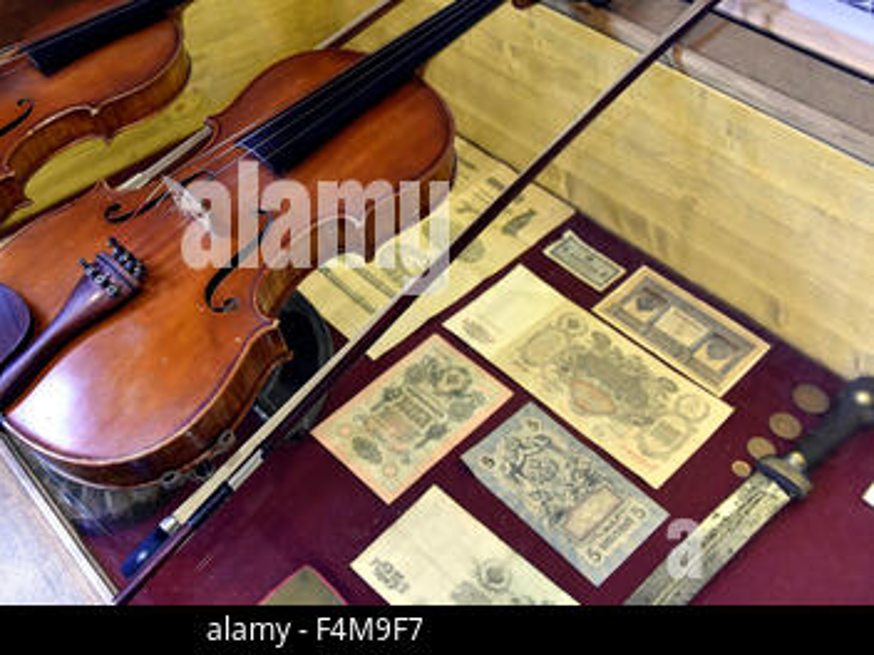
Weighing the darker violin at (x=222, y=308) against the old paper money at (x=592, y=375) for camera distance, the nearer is the darker violin.
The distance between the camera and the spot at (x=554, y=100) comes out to 112 cm.
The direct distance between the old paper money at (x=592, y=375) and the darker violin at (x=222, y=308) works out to 35 cm.
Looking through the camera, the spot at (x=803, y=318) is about 101 cm away.
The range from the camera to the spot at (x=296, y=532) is 93 cm.
